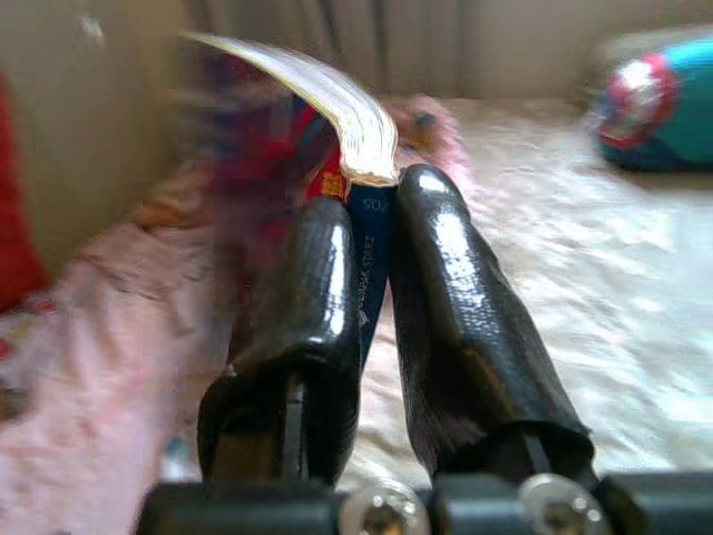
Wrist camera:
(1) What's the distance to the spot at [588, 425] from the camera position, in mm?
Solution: Roughly 470 mm.
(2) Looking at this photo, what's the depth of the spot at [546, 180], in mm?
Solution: Roughly 857 mm.
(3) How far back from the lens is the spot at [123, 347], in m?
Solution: Roughly 0.559 m.
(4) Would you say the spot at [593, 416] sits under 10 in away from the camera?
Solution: No.
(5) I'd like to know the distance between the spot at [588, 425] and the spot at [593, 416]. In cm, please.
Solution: Roughly 1.5 cm.
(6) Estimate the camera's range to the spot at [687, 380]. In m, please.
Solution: Roughly 0.503 m.
